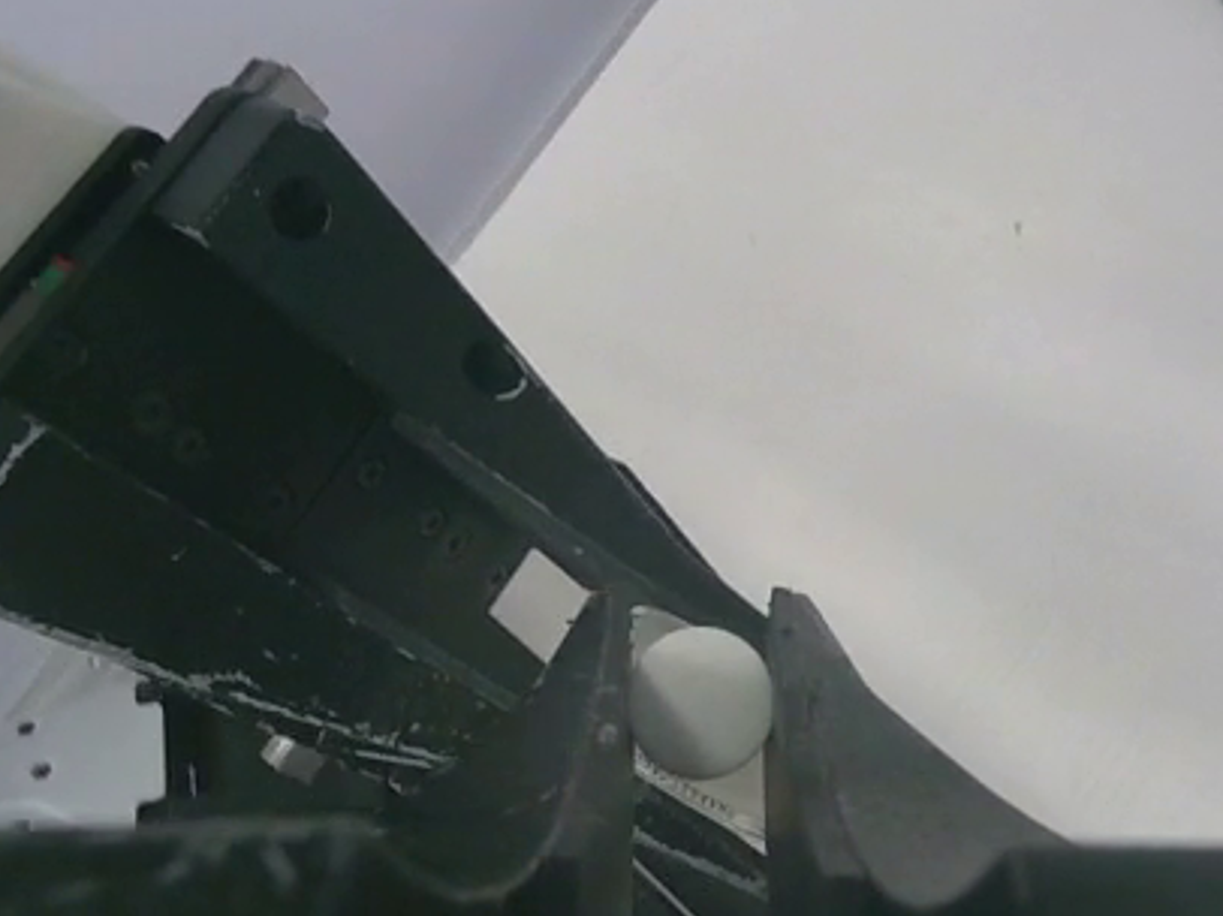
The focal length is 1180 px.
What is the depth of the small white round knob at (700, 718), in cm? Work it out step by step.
Real size: about 1.6 cm
Opposite edges: (700, 628), (700, 778)
Apparent size = 778 - 628 = 150 px
Distance from the camera = focal length * real size / apparent size = 1180 * 1.6 / 150 = 12.6 cm
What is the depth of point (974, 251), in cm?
50.8
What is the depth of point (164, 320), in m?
0.149
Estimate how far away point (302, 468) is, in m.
0.169
